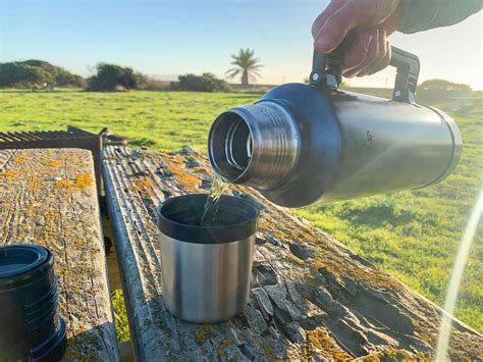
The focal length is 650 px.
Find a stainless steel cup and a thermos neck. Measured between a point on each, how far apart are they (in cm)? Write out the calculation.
Stainless steel cup: pixel (206, 257), depth ≈ 50.9 cm
Thermos neck: pixel (255, 145), depth ≈ 52.0 cm
Difference across the image ≈ 9.7 cm
Depth difference = 52.0 − 50.9 = 1.1 cm
Straight-line distance = √(difference across the image² + depth difference²) = √(9.7² + 1.1²) = 9.8 cm
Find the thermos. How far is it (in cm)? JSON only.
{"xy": [334, 139], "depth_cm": 55.0}
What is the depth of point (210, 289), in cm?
51.6
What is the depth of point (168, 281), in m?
0.523
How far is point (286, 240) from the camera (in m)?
0.664
